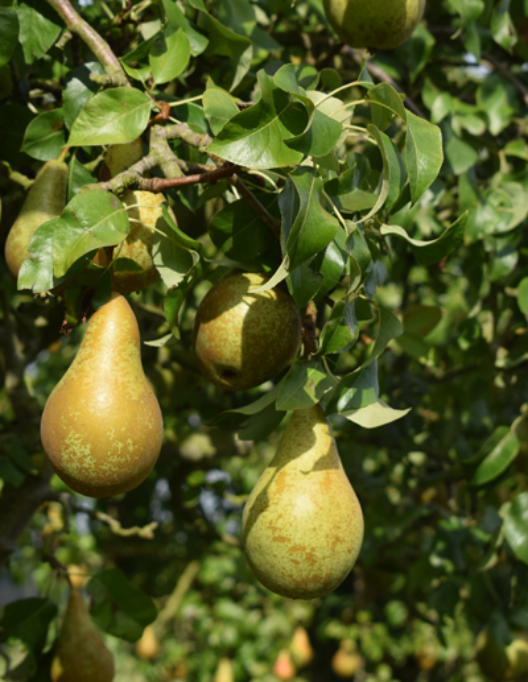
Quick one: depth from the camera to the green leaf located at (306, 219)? About 0.527 m.
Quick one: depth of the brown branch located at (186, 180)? About 0.573 m.
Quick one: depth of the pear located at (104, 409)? About 0.560 m.
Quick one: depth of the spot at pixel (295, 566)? About 0.594 m.
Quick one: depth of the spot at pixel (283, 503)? About 0.611 m.
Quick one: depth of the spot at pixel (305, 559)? About 0.593 m.
